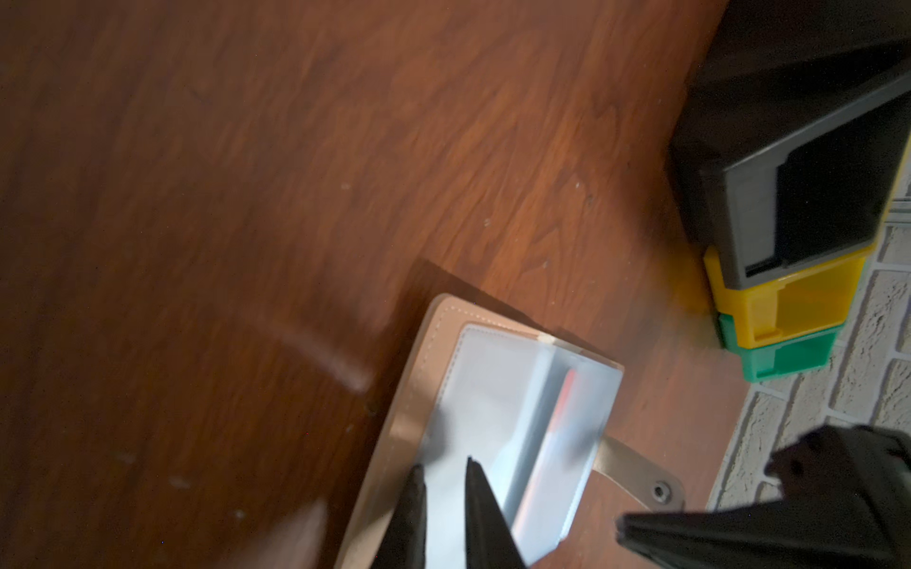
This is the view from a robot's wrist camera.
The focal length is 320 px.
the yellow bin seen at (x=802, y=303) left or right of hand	Right
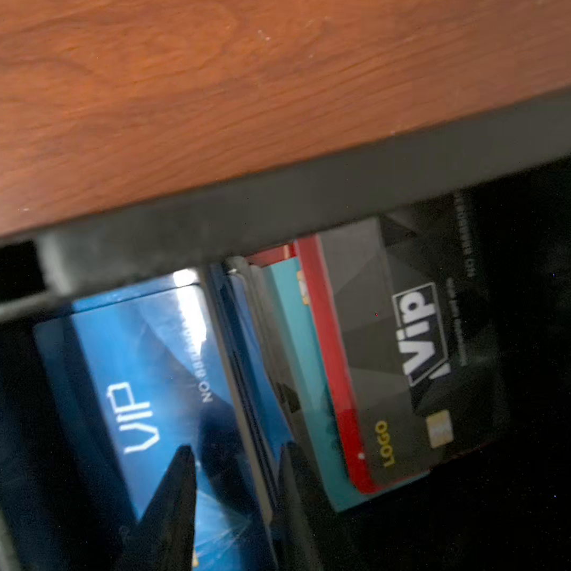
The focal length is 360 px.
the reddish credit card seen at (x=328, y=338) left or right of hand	Right
